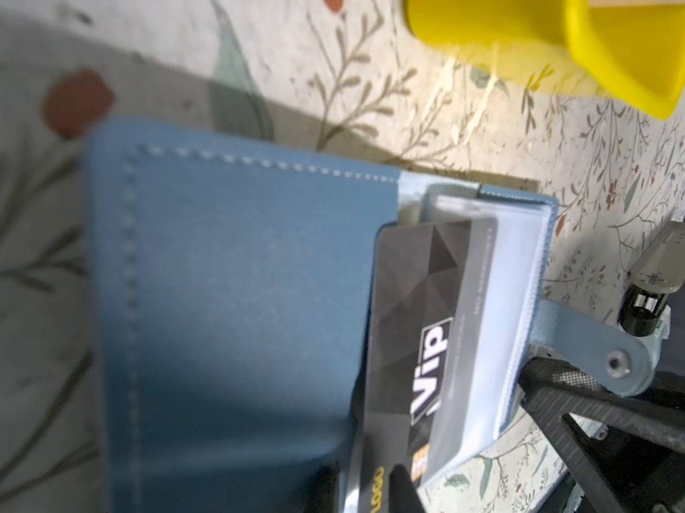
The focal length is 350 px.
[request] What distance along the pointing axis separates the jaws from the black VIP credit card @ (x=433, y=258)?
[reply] 2.7 cm
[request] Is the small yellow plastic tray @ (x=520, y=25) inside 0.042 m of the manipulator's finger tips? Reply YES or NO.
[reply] NO
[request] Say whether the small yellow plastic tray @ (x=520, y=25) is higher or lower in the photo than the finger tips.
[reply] higher
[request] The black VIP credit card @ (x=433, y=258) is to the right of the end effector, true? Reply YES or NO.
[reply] YES
